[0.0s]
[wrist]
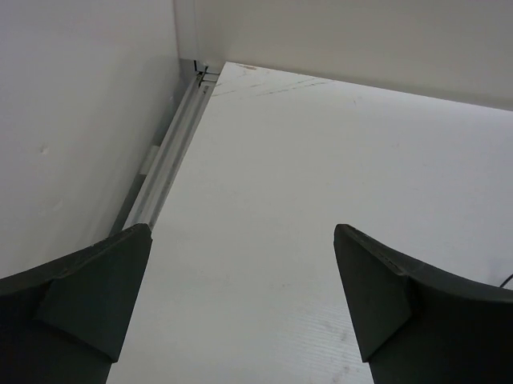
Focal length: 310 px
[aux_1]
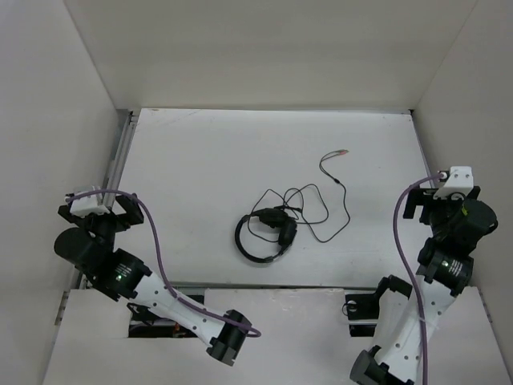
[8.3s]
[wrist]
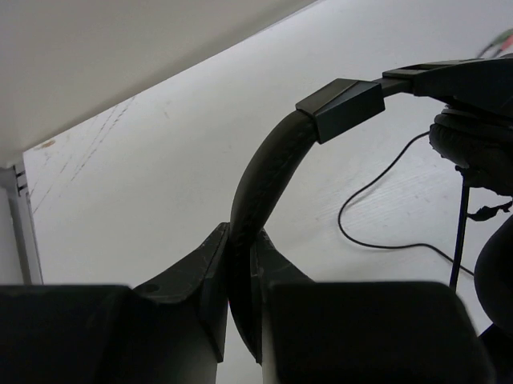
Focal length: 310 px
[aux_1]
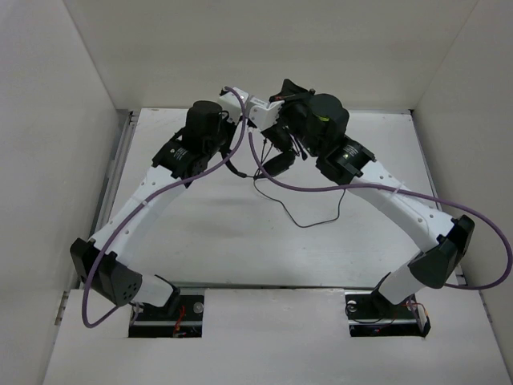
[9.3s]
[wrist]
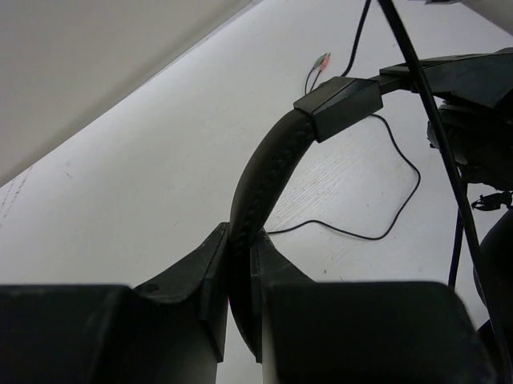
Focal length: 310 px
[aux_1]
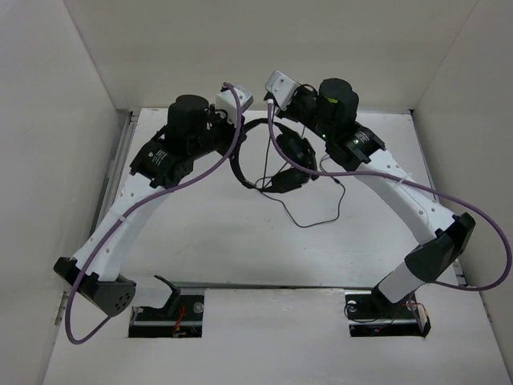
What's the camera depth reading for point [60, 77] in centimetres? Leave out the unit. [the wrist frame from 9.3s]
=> 50.9
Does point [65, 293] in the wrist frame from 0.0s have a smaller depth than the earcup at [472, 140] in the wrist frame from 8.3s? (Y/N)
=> Y
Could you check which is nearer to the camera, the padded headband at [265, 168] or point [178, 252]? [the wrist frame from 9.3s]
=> padded headband at [265, 168]
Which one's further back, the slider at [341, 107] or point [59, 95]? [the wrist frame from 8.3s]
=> point [59, 95]
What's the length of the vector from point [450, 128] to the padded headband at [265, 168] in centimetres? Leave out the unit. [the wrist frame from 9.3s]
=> 7.5
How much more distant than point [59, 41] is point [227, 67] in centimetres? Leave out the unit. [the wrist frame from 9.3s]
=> 14.9
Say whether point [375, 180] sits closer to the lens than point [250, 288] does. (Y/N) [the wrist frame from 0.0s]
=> N
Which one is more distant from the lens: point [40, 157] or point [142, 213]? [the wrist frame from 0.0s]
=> point [142, 213]
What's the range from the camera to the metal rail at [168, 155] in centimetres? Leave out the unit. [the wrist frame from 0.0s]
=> 56.3
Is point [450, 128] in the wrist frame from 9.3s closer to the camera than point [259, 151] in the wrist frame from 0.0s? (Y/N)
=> Y
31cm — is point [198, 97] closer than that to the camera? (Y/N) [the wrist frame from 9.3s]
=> N
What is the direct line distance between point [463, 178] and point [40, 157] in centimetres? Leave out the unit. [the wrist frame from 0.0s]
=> 63.4
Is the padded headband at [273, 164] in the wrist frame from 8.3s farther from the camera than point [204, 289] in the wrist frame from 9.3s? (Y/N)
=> Y
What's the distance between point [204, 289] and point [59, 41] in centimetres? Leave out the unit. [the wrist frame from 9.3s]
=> 55.0
